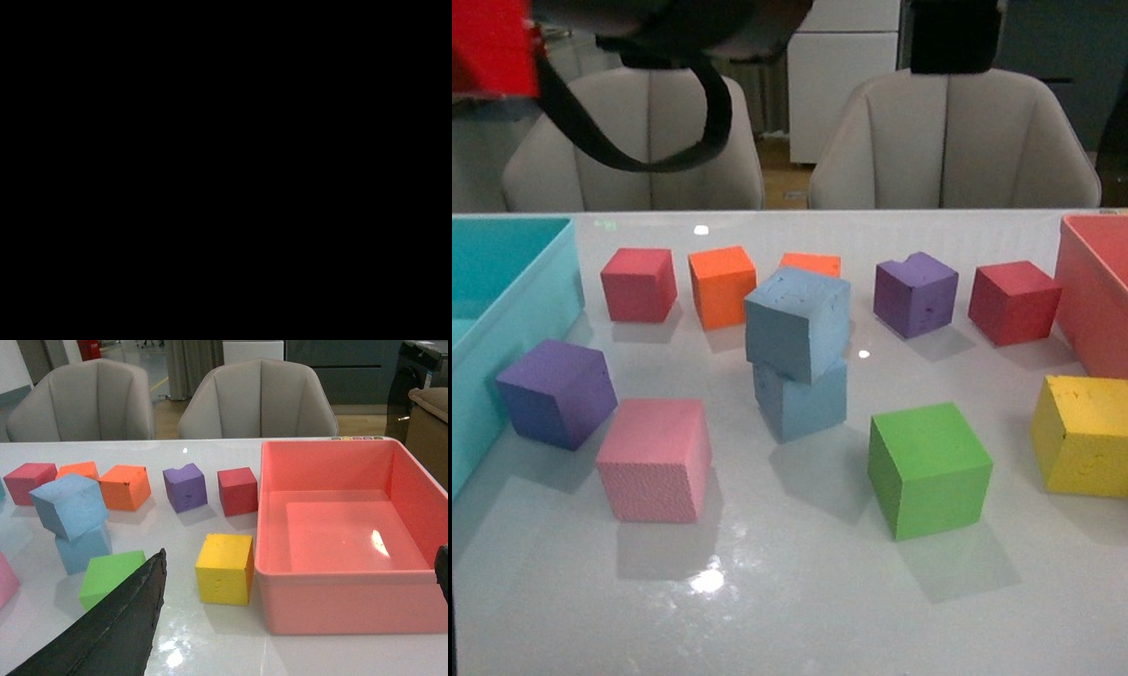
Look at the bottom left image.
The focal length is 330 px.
left/right distance from the fingertips to the red bin at pixel (366,590)
right: 9.5 cm
L/R offset to the yellow cube at pixel (226,567) from the tips?
left: 4.9 cm
Need depth of the yellow cube at pixel (226,567) from the camera.
approximately 37.3 cm
Teleop check: in the wrist view, should I jog up or down to line up with the red bin at pixel (366,590), and how far?
down: 17.9 cm
Measured only along the gripper's pointing direction, how far away from the fingertips is the red bin at pixel (366,590)?
approximately 14.7 cm
